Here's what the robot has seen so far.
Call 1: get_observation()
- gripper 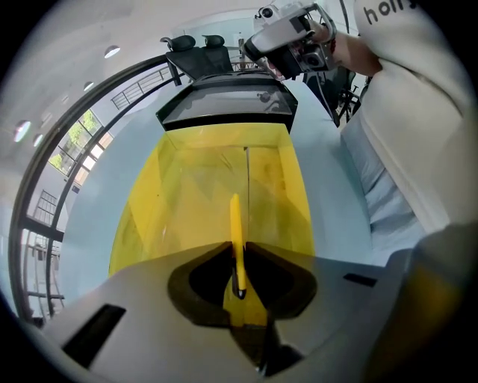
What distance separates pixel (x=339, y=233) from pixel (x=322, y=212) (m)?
0.038m
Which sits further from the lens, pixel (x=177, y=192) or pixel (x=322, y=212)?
Pixel (x=177, y=192)
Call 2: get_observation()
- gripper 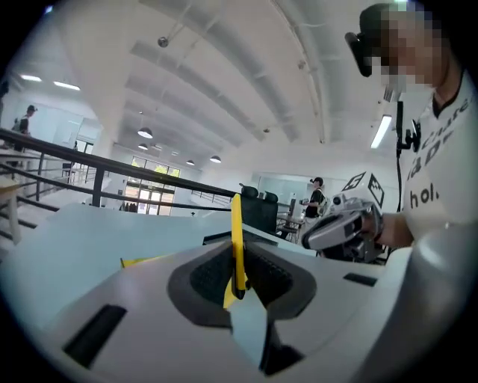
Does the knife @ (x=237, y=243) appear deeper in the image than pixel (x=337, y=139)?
No
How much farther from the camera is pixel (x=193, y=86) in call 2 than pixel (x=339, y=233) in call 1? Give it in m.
2.244m
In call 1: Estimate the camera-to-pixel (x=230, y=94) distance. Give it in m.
0.170m
